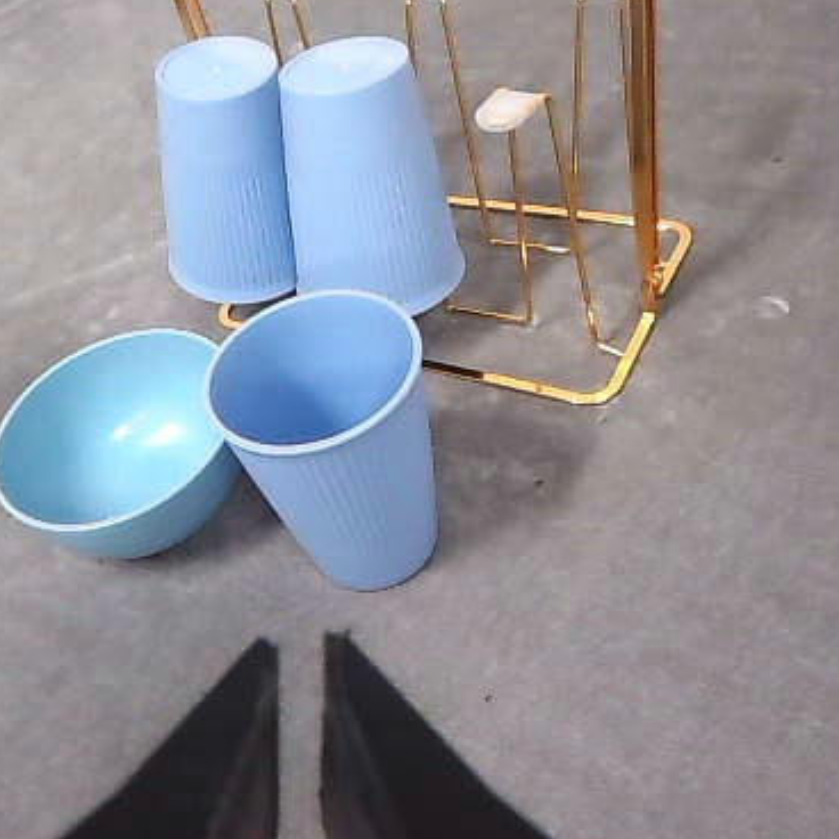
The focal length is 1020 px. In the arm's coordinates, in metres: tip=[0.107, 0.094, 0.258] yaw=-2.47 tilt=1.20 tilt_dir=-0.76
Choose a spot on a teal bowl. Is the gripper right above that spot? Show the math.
Teal bowl: at (112, 445)
Where the gripper would land: below the image
Gap right in the image ~ -0.169 m
Gap up in the image ~ 0.292 m
Image right, in the arm's axes = (cos(yaw), sin(yaw)) = (cos(-2.47), sin(-2.47)) = (-0.783, -0.622)
Image up, in the arm's axes = (-sin(yaw), cos(yaw)) = (0.622, -0.783)
Move = gap right * image right + gap up * image up = -0.169 * (-0.783, -0.622) + 0.292 * (0.622, -0.783) = (0.314, -0.124) m
Target = tip + move = (0.107, 0.094) + (0.314, -0.124) = (0.421, -0.030) m
Distance to move = sqrt(0.314**2 + (-0.124)**2) = 0.338 m
Lined up (within 0.02 m)? 0.338 >= 0.02, so no
